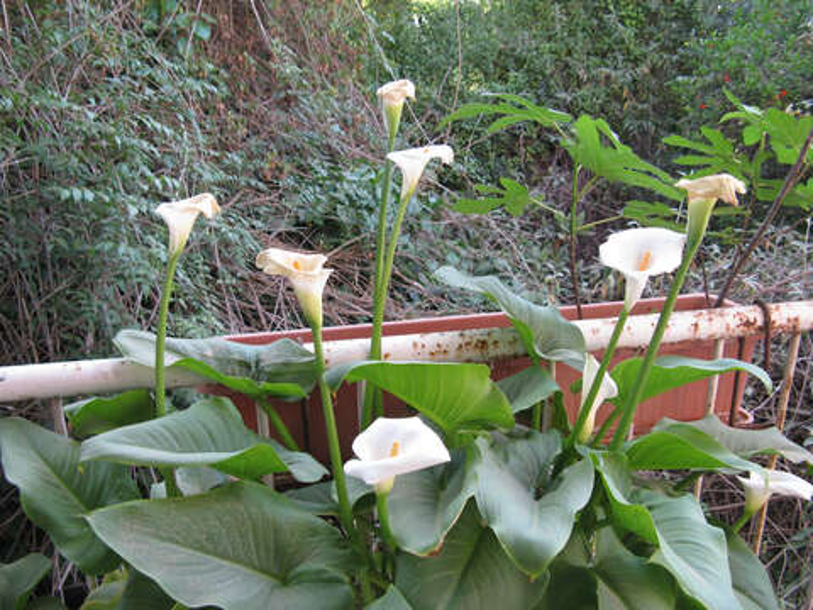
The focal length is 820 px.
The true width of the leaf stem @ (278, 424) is 1.4 cm.
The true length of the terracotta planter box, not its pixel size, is 85.5 cm.
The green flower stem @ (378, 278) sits 106.3 cm from the camera.
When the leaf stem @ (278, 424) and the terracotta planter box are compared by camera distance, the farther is the terracotta planter box.
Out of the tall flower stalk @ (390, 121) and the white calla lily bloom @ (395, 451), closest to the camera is the white calla lily bloom.
